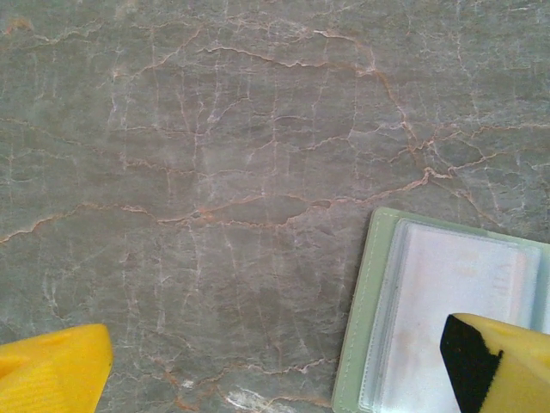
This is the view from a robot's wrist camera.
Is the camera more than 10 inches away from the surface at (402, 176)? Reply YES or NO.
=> NO.
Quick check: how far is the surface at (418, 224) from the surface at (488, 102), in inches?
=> 3.1 inches.
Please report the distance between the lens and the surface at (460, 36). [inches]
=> 7.3 inches.
